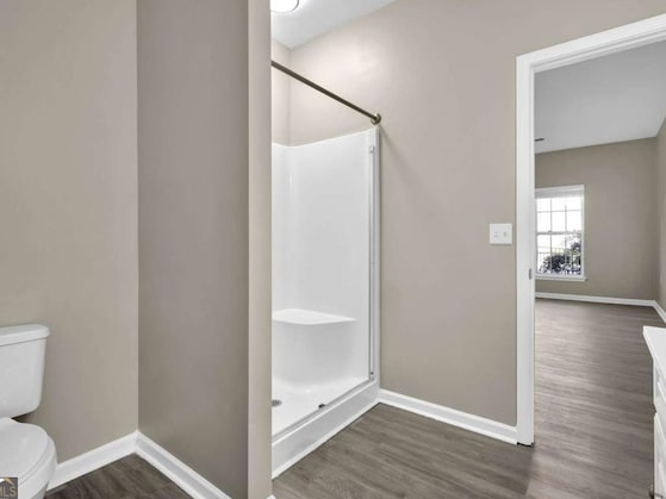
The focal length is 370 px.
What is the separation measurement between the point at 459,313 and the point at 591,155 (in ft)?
20.0

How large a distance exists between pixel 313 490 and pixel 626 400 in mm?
2232

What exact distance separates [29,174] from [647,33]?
8.82 ft

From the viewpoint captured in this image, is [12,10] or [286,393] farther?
[286,393]

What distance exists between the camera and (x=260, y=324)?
1.36 meters

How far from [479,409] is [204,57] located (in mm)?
2225

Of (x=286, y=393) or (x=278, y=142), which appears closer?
(x=286, y=393)

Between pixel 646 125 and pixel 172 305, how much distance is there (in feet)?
21.8

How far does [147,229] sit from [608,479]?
2400 mm

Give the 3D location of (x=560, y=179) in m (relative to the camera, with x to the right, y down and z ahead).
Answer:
(4.14, -1.28, 6.80)

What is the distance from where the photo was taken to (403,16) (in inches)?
92.9

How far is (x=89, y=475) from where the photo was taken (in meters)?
1.61

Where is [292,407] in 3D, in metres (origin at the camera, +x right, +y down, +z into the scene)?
(-0.24, 0.93, 2.16)

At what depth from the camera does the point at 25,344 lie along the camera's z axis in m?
1.35

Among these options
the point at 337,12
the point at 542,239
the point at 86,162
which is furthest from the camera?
the point at 542,239

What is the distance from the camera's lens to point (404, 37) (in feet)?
7.72

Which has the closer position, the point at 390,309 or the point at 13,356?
the point at 13,356

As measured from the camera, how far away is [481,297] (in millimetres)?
2068

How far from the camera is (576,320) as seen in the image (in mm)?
5040

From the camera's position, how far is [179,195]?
1594mm

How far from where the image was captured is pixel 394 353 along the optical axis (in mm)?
2403

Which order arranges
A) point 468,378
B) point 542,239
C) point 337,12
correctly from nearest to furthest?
1. point 468,378
2. point 337,12
3. point 542,239

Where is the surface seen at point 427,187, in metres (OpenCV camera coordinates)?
(0.57, -0.38, 2.26)
